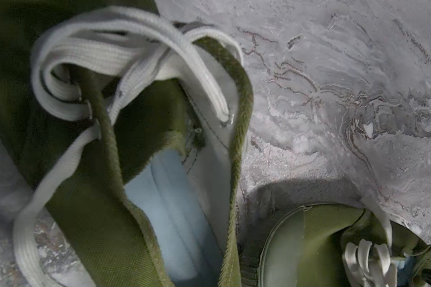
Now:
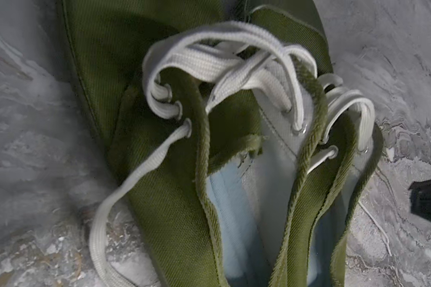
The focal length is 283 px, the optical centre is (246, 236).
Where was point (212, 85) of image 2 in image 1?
[118, 79]
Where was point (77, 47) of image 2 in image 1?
out of view
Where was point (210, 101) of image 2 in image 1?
[117, 98]
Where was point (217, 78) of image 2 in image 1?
[123, 71]
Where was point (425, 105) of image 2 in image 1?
[407, 74]
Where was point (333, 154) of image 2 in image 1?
moved
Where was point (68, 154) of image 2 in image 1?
out of view
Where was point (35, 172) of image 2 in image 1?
out of view
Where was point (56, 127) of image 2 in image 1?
out of view
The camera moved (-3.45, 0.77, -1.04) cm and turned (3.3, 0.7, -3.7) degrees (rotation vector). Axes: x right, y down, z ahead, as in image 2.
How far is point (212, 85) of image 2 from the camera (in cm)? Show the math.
Match in image 1: (118, 79)
Lens distortion: small, but non-square pixels can throw off triangulation
Estimated depth ≈ 13.0 cm
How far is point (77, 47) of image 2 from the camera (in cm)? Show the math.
Match in image 1: out of view, so can't triangulate
Estimated depth ≈ 13.4 cm
